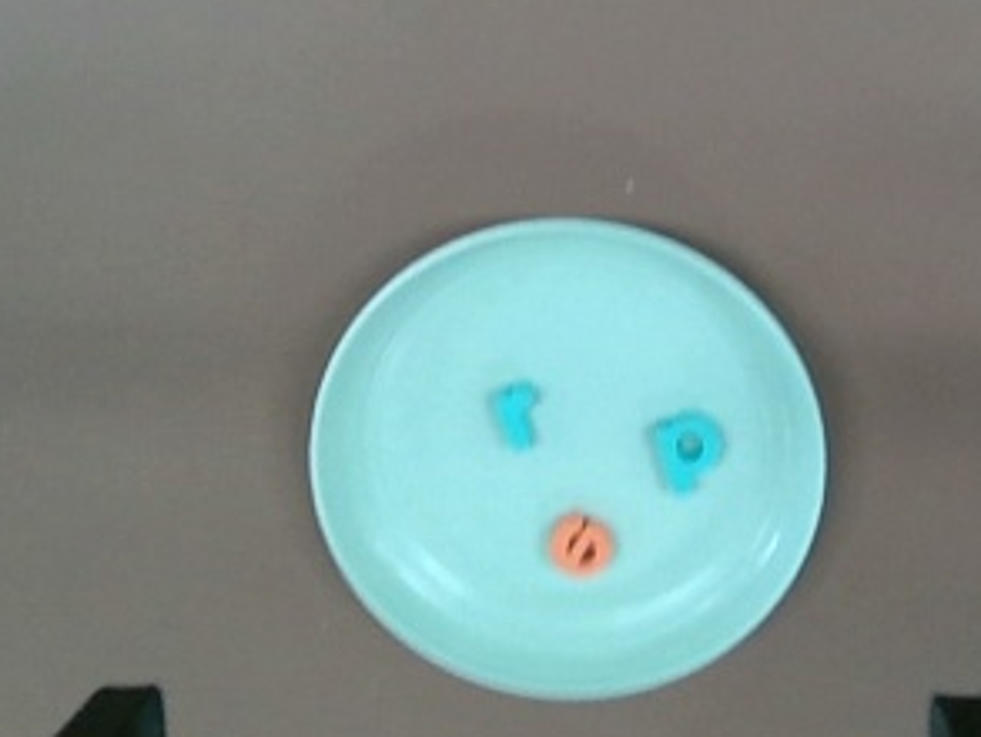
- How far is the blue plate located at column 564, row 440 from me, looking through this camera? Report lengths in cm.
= 51.7
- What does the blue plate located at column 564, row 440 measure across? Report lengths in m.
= 0.197
